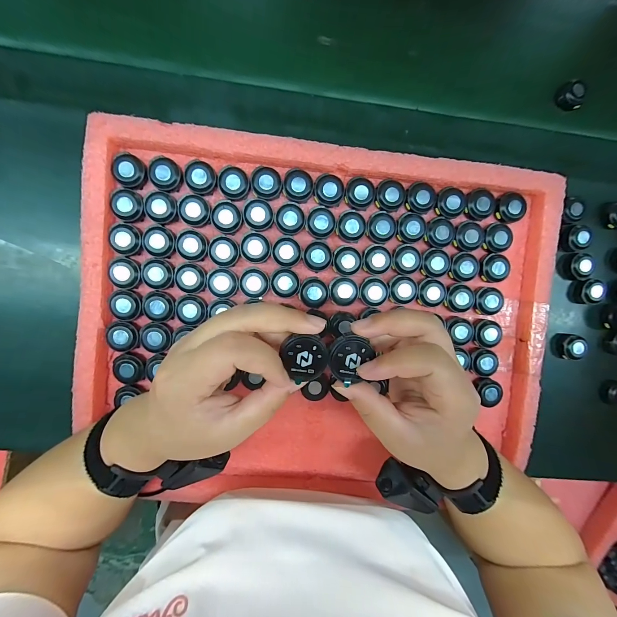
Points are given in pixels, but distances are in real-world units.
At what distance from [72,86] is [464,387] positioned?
44.2 centimetres

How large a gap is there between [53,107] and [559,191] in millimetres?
519

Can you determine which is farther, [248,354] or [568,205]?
[568,205]

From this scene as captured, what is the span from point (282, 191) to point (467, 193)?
18.9 cm

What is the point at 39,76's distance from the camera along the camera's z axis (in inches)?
11.19

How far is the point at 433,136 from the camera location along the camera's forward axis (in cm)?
32.3

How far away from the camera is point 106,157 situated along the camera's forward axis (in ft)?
0.849

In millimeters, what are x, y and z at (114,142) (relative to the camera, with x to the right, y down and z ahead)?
(-175, -149, 261)

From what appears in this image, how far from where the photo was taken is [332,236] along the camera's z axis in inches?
11.65

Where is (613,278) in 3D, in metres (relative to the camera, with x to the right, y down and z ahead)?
(0.354, -0.035, 0.336)

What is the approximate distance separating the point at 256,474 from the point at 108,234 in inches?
11.05

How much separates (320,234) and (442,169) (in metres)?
0.132

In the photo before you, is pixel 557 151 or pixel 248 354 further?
pixel 557 151

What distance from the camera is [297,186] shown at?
0.276 metres

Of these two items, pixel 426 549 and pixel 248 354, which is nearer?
pixel 248 354

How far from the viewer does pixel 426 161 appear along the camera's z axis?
280mm

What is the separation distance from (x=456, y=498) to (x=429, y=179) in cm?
28.2

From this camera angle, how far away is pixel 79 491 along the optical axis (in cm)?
22.5

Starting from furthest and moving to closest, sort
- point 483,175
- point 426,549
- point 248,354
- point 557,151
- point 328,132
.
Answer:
point 557,151 → point 328,132 → point 483,175 → point 426,549 → point 248,354

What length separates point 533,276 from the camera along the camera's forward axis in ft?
0.987

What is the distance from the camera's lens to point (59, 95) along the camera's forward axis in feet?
0.958

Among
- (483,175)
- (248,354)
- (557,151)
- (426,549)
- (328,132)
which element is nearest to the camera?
(248,354)

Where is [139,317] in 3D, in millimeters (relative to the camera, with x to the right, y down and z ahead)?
(-165, 9, 282)
